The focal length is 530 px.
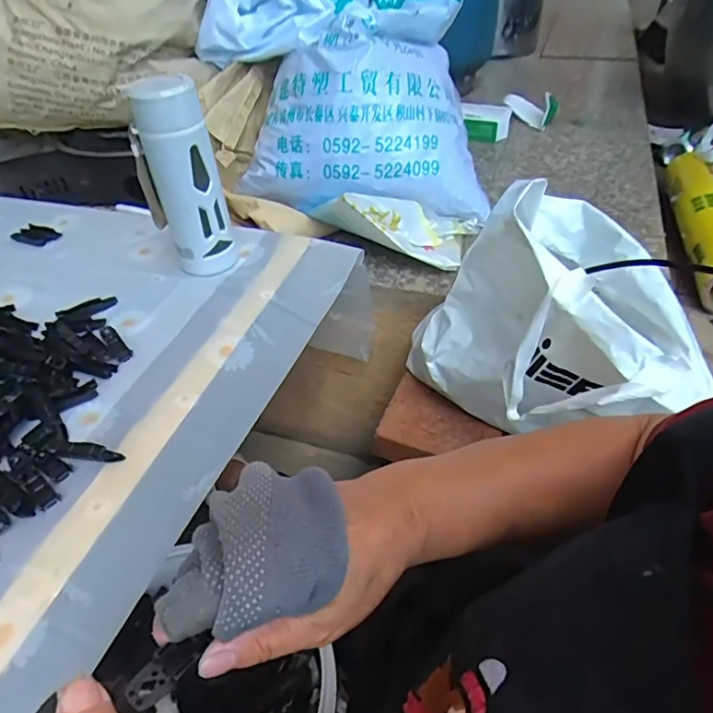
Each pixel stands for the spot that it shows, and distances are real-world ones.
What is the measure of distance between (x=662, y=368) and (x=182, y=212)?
1.649 ft

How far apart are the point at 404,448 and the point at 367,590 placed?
15.54 inches

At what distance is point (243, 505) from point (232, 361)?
1.005ft

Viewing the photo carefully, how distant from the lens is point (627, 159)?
1.074m

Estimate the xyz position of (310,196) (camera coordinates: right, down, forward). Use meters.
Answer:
(-0.074, -0.260, 0.867)

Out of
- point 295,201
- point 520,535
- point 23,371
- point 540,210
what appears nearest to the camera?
point 520,535

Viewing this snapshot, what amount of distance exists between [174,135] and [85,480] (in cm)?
33.7

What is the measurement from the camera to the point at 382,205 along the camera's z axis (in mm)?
778

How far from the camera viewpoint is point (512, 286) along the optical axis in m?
0.523

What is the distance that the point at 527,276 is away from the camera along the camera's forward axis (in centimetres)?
49.8

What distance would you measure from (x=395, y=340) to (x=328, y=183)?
0.269 meters

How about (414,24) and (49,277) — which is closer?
(49,277)

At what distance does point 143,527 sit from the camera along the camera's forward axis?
42.8 cm

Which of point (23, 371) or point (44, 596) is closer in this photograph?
point (44, 596)

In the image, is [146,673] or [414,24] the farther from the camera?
[414,24]

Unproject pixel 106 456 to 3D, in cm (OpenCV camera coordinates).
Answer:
(-21.2, 8.5, 45.3)

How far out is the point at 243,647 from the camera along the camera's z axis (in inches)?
9.12

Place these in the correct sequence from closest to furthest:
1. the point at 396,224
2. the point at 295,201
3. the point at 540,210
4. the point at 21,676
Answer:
the point at 21,676
the point at 540,210
the point at 396,224
the point at 295,201

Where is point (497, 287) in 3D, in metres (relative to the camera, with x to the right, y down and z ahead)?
(0.145, -0.070, 0.546)

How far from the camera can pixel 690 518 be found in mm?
214

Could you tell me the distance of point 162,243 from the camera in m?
0.700

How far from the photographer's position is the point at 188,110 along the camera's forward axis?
52.6 cm
